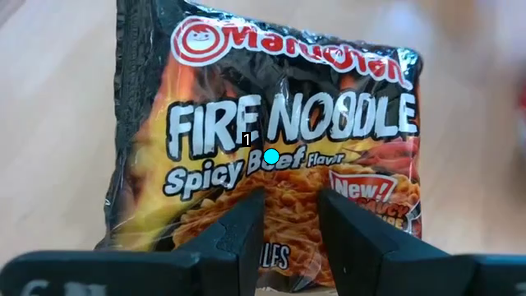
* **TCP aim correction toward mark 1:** left: 1 cm / up: 2 cm
